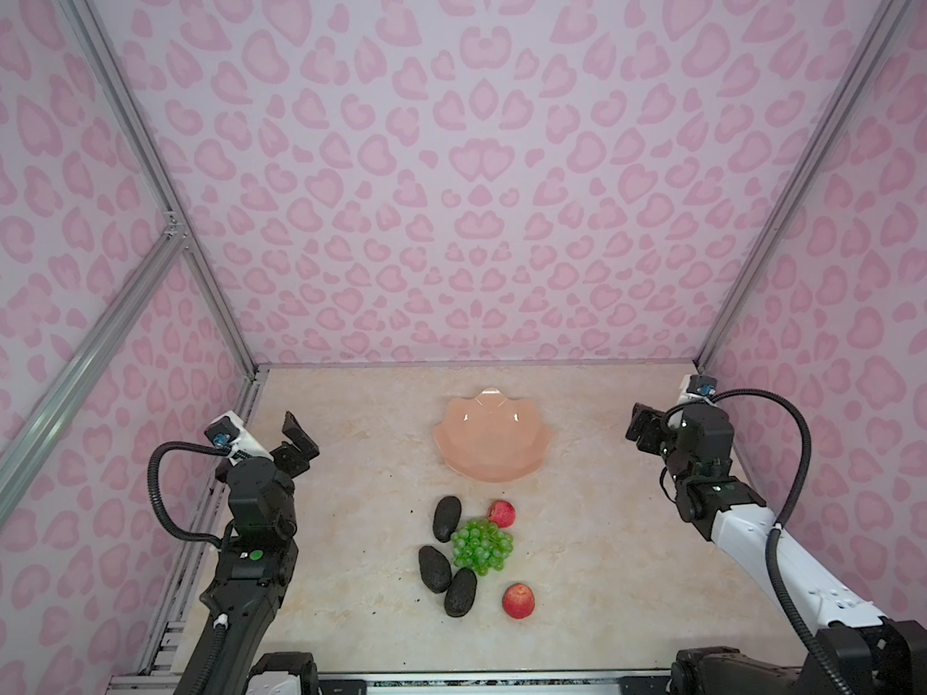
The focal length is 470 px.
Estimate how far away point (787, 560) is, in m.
0.500
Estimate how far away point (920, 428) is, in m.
0.710
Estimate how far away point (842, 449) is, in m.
0.846
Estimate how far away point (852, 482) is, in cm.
83.4
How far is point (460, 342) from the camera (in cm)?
122.4
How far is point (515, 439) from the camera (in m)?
1.063
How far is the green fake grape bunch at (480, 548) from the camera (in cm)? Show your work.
Actual size ≈ 10.4 cm
Opposite edges: (460, 528), (501, 569)
Size in the image = sqrt((501 - 460)^2 + (569 - 528)^2) = 58 px
Distance = focal length * actual size / size in the image = 470 * 10.4 / 58 = 84.3 cm
